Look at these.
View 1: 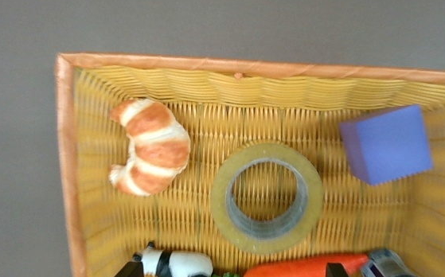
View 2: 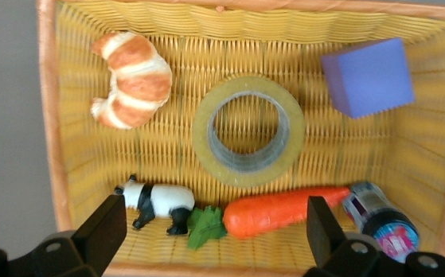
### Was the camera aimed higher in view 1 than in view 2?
yes

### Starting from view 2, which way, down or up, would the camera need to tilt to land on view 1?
up

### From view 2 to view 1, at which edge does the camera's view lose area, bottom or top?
bottom

